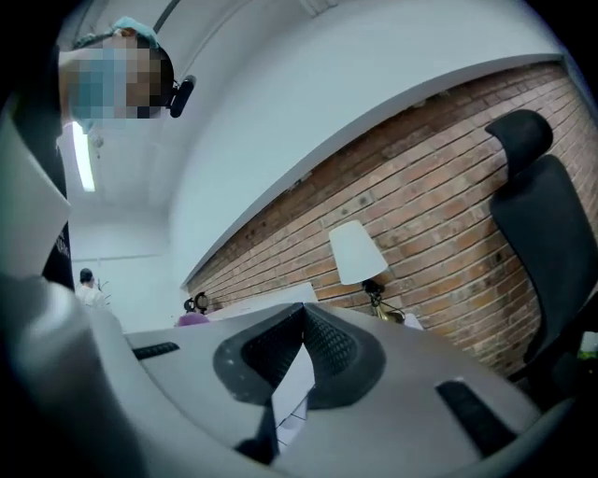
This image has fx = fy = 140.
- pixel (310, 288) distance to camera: 41.9 cm
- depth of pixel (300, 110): 49.3 cm
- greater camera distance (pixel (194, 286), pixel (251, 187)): pixel (194, 286)
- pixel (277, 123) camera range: 56.2 cm
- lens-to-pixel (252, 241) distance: 89.0 cm
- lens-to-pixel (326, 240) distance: 60.6 cm
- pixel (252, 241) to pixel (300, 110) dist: 76.8 cm
